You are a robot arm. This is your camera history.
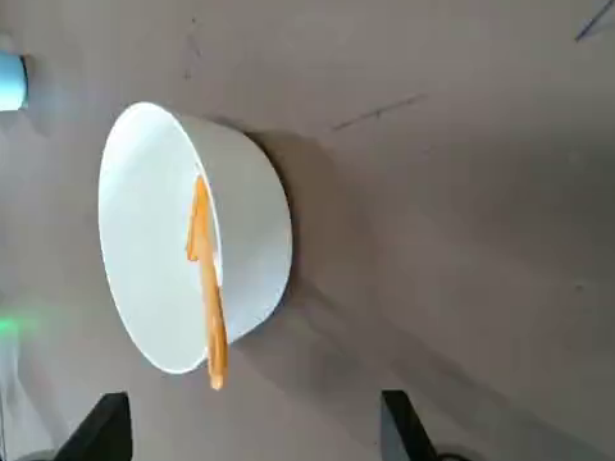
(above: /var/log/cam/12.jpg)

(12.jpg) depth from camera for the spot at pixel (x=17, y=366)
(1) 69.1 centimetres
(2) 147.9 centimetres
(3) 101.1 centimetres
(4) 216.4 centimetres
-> (1)
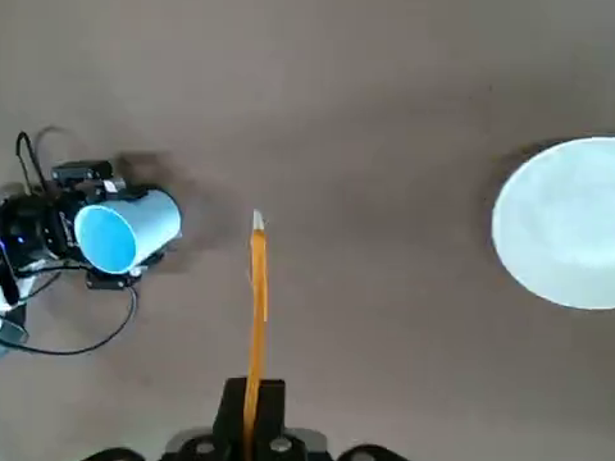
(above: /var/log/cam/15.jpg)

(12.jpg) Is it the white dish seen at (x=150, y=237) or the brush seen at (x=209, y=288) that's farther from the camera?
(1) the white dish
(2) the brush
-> (1)
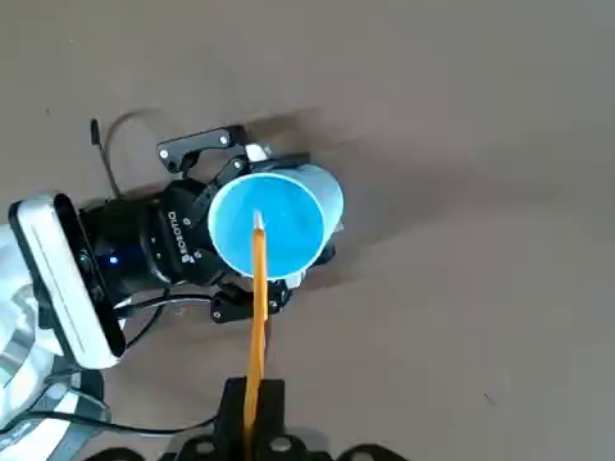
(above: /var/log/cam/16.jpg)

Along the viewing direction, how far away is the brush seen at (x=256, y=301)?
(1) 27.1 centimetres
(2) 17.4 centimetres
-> (2)
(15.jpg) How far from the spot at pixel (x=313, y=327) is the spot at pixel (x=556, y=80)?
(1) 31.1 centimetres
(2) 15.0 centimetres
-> (1)
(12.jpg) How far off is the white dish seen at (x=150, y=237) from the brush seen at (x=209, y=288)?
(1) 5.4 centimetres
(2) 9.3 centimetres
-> (2)
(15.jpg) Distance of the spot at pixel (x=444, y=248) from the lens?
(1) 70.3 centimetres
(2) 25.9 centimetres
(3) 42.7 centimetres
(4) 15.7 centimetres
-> (3)
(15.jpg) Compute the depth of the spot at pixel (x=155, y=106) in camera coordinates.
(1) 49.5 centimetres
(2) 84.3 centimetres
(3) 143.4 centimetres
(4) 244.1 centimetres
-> (1)
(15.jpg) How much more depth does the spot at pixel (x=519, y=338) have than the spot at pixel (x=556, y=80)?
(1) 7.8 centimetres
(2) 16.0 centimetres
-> (1)
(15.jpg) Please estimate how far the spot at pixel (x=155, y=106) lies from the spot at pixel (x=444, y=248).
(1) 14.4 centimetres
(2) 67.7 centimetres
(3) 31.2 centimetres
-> (3)
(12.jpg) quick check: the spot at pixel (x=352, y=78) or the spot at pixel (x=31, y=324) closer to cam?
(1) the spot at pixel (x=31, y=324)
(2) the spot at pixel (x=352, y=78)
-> (2)
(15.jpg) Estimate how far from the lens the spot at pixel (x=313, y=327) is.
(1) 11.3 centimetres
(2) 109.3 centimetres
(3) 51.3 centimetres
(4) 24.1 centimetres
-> (3)
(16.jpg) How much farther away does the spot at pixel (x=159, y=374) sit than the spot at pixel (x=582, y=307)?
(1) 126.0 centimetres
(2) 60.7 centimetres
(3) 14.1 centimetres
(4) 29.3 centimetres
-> (3)
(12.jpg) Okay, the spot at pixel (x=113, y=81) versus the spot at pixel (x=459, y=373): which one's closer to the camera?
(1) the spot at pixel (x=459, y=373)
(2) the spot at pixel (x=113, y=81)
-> (1)
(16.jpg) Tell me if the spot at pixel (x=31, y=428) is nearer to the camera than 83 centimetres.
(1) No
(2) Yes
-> (2)
